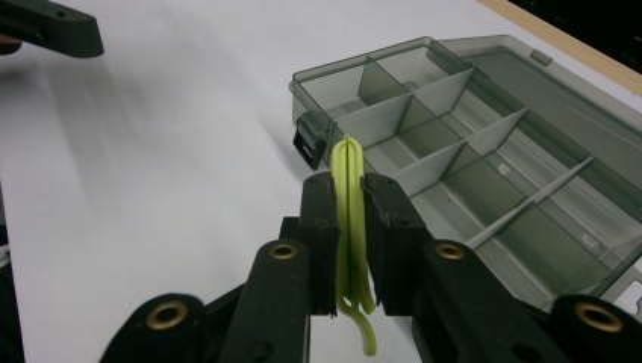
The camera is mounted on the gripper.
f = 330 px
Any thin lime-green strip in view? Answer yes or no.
Yes
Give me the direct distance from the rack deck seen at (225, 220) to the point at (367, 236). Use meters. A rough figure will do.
Not found
